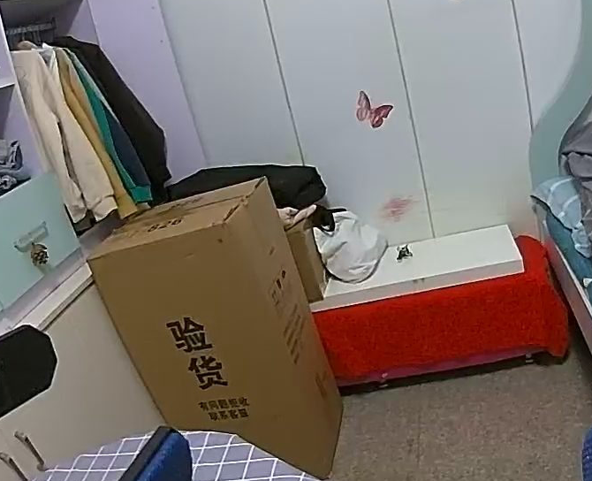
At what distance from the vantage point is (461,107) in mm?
1721

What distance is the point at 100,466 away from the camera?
0.717 m

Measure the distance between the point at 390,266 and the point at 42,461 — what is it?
3.990 ft

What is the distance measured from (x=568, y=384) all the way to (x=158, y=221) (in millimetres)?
1321

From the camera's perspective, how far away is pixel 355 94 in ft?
5.845

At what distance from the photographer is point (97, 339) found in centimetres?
137.5

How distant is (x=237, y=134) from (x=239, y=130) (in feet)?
0.057

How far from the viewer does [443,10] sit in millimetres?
1612

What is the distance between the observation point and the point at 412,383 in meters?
1.795

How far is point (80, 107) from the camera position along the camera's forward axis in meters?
1.495

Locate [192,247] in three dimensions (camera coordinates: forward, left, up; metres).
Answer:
(1.272, 0.246, -0.013)

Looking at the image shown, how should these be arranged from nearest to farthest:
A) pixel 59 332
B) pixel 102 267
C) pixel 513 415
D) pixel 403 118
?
pixel 59 332, pixel 102 267, pixel 513 415, pixel 403 118

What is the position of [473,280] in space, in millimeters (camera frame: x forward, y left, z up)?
(1600, -539, -120)

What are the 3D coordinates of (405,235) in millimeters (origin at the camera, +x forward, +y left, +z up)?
(1933, -391, 19)

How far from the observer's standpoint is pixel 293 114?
72.82 inches

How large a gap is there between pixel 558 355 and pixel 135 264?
4.308 feet

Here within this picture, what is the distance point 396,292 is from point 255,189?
55.3cm

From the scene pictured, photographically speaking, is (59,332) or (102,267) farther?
(102,267)

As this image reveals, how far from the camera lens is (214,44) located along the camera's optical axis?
1.805m

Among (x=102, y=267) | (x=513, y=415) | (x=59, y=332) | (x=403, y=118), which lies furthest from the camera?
(x=403, y=118)

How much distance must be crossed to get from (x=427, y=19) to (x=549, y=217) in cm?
77.2

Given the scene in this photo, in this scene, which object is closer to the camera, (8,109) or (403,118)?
(8,109)

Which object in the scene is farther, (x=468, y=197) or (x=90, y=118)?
(x=468, y=197)
